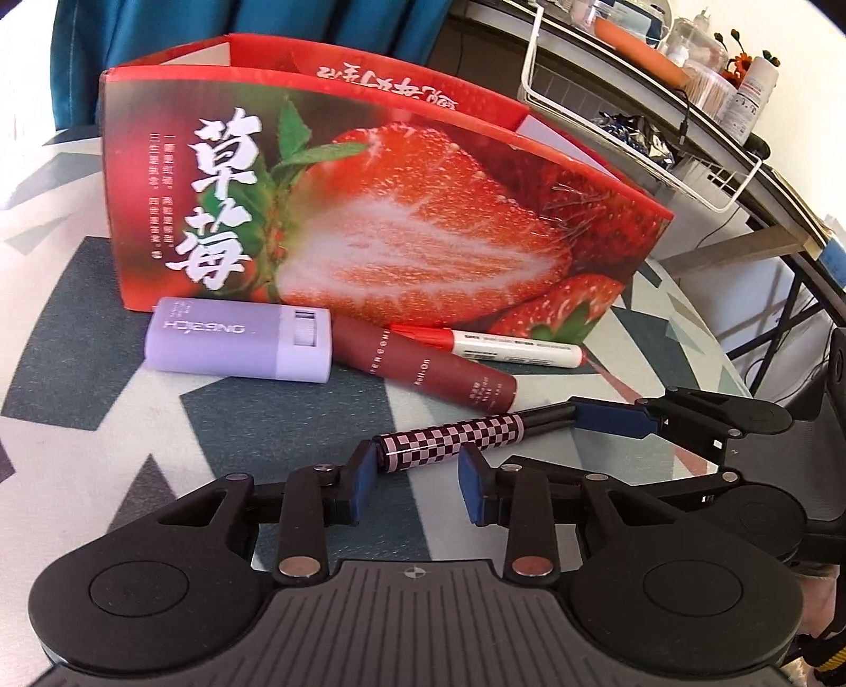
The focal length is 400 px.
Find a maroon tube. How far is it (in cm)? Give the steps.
Pixel: (423, 370)
Endpoints: (332, 335), (514, 402)
Size in pixels = sqrt((514 - 332)^2 + (402 - 335)^2) = 194 px
Physical size ≈ 10.0 cm
Distance from the camera = focal length * physical size / size in pixels = 400 * 10.0 / 194 = 20.6 cm
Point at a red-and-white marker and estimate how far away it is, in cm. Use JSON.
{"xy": [503, 348], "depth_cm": 23.7}
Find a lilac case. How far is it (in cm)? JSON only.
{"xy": [238, 346], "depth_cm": 16.3}
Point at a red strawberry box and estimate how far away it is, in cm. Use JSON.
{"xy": [369, 211], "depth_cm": 16.7}
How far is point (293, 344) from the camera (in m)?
0.172
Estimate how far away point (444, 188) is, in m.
0.164
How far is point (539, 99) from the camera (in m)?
0.362
